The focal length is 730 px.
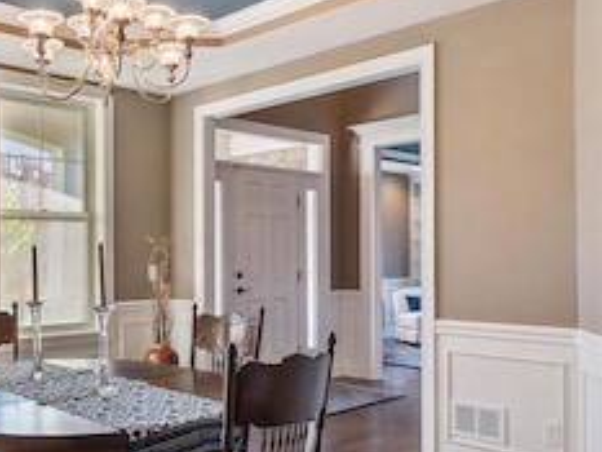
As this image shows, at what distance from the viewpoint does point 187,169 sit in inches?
230

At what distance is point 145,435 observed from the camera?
221cm

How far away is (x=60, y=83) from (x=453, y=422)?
343 cm

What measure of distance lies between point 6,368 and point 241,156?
4193mm

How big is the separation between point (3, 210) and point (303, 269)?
3.32 meters

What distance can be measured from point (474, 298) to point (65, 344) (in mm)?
2729

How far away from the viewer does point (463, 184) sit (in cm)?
435

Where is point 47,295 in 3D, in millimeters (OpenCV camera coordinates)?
(-1846, 512, 5077)

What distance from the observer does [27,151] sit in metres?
4.97

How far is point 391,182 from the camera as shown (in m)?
11.0

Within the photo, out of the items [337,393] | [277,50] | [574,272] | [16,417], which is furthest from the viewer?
[337,393]

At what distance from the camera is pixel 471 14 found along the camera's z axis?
4.29m

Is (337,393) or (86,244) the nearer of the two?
(86,244)

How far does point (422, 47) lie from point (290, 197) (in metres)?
2.89

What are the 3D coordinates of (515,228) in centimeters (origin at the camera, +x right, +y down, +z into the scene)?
(105, 1, 417)

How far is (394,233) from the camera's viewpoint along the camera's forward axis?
36.2 feet

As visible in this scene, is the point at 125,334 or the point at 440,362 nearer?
the point at 440,362

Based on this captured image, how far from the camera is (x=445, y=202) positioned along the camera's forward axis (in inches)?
174

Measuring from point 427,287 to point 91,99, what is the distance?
276 cm

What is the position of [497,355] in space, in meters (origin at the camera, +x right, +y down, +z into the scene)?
(0.97, 0.67, 4.23)

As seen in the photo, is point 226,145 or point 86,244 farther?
point 226,145

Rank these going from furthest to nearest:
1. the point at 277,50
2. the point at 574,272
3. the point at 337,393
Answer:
the point at 337,393 → the point at 277,50 → the point at 574,272

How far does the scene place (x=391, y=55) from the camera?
4581 millimetres
